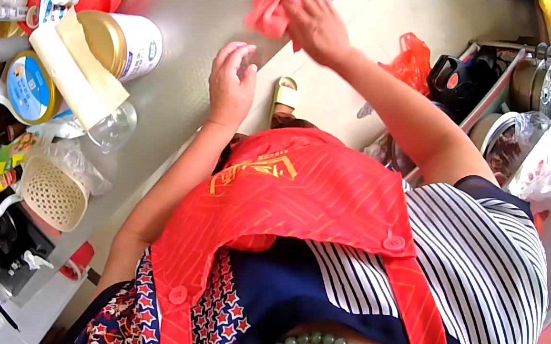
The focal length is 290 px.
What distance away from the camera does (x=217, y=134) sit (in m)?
0.409

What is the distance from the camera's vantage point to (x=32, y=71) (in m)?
0.329

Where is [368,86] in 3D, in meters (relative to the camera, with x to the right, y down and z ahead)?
(0.147, -0.124, 0.421)

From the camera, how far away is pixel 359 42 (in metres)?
1.309

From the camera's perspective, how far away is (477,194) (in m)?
0.221

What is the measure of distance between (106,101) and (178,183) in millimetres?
157

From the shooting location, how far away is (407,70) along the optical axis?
4.066 feet

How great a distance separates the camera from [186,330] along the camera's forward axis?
0.182 meters

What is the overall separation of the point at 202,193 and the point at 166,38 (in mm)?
384

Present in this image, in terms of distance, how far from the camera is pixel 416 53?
48.36 inches

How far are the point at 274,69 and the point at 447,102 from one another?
84.6cm

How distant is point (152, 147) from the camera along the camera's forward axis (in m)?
0.627

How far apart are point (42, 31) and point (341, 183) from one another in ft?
1.483

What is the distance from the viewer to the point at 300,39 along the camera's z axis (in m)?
0.467

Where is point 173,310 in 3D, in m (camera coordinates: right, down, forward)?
(-0.071, 0.108, 0.196)

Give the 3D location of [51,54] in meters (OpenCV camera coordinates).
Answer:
(-0.321, -0.166, 0.308)
